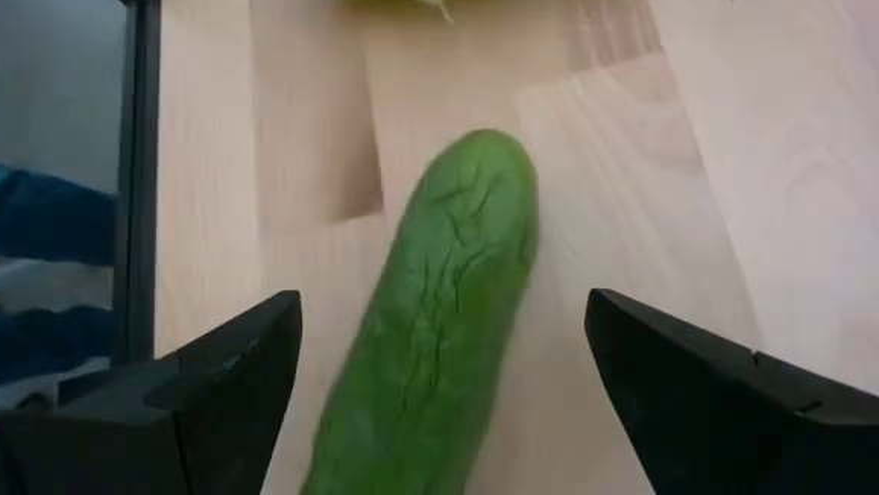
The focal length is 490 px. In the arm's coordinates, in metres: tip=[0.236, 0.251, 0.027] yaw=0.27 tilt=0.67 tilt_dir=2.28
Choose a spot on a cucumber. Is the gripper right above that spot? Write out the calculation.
Cucumber: pixel (404, 418)
Going straight down, the gripper lands at: (448, 309)
Gap right in the picture: about -0.010 m
Gap up in the picture: about -0.025 m
Picture right, in the arm's axes = (cos(yaw), sin(yaw)) = (cos(0.27), sin(0.27)) = (0.964, 0.267)
Picture up, in the arm's axes = (-sin(yaw), cos(yaw)) = (-0.267, 0.964)
Move = gap right * picture right + gap up * picture up = -0.010 * (0.964, 0.267) + (-0.025) * (-0.267, 0.964) = (-0.003, -0.027) m
Target = tip + move = (0.236, 0.251) + (-0.003, -0.027) = (0.233, 0.224) m
Length of the move = sqrt((-0.003)^2 + (-0.027)^2) = 0.027 m
Lined up (within 0.02 m)? 0.027 >= 0.02, so no
